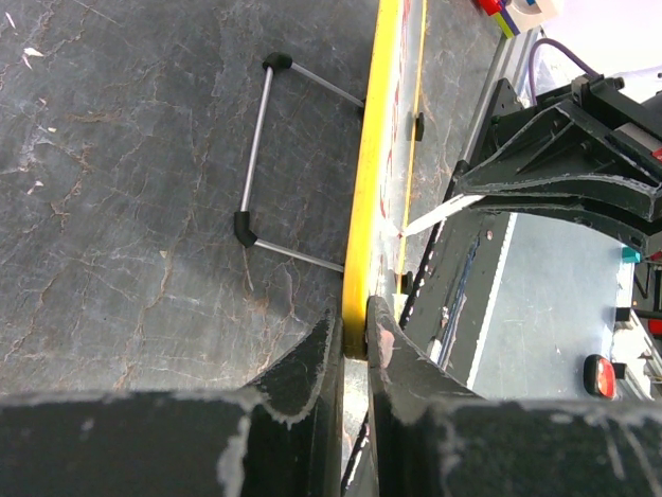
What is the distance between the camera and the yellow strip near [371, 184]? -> It's 12.4 centimetres away.
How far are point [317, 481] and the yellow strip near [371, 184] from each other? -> Looks like 8.0 centimetres.
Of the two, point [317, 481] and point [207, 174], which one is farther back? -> Point [207, 174] is the farther one.
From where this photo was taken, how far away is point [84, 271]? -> Close to 26.1 centimetres.
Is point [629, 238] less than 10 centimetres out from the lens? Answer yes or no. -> no
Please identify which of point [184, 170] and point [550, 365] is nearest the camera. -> The nearer one is point [184, 170].
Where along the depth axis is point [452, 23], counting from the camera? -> Roughly 55.4 centimetres from the viewpoint.
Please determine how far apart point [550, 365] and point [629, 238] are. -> approx 41.2 centimetres
